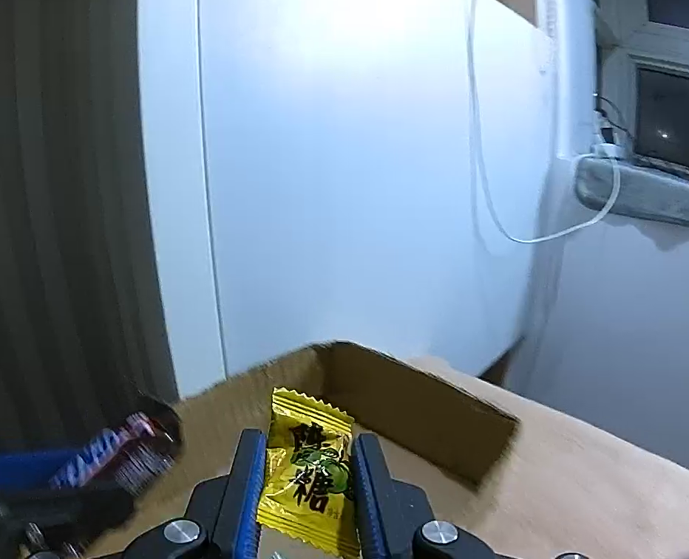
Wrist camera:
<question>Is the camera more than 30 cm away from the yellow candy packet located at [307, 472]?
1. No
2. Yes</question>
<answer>1</answer>
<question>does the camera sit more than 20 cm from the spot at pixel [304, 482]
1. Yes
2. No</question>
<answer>2</answer>
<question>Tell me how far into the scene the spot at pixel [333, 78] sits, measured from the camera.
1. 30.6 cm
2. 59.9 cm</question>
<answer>1</answer>
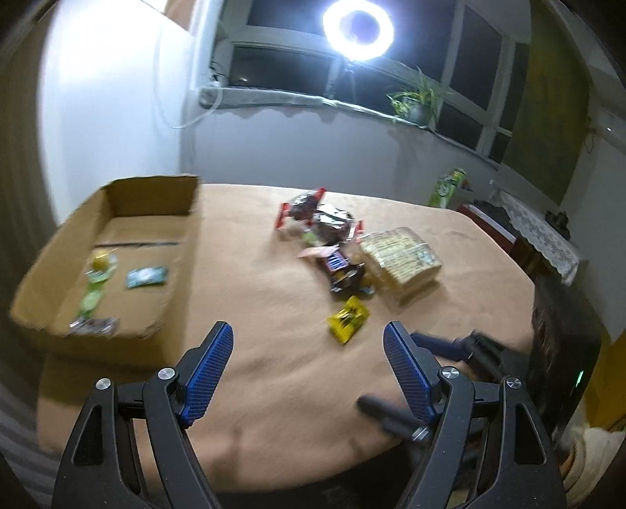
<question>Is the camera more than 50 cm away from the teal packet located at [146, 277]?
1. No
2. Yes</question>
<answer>1</answer>
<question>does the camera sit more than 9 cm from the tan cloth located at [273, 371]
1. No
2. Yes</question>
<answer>2</answer>
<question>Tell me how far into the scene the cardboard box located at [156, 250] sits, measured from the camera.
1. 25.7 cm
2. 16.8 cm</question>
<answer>1</answer>
